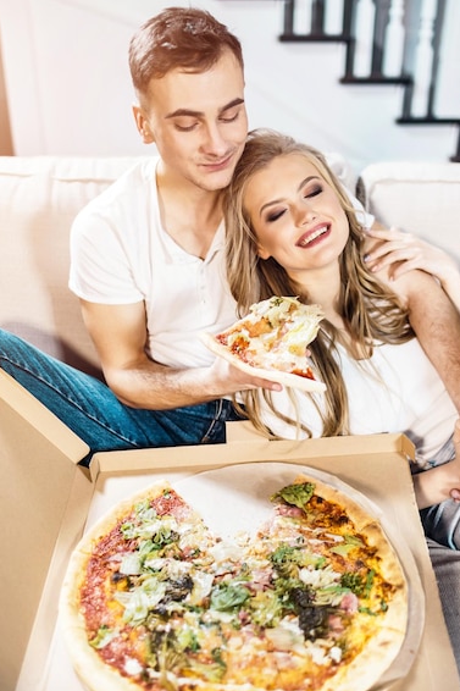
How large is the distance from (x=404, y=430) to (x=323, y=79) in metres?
0.80

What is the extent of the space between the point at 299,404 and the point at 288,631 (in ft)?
1.44

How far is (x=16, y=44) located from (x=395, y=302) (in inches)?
37.0

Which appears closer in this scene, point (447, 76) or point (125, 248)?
point (125, 248)

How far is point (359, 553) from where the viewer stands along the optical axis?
1036mm

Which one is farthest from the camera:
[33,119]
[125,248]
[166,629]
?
[33,119]

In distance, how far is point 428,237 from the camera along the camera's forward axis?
147cm

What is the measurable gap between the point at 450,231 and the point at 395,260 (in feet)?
0.77

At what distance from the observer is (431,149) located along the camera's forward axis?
176 cm

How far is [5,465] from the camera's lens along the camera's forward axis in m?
1.07

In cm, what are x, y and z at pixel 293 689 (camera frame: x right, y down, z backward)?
(8, 44, -89)

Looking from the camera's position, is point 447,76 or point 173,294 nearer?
point 173,294

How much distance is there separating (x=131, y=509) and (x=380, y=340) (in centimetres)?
55

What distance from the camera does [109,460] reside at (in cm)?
117

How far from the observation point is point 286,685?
894 mm

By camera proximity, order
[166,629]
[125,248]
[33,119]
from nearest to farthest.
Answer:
1. [166,629]
2. [125,248]
3. [33,119]

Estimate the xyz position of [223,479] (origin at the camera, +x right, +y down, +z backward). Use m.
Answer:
(-0.01, 0.22, -1.15)

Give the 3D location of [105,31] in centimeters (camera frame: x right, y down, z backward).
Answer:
(-25, -63, -139)

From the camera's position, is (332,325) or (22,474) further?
(332,325)

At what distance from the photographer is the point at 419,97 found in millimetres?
1715

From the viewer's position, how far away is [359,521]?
1064 mm

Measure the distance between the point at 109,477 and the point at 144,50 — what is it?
27.0 inches

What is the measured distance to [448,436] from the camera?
1337mm
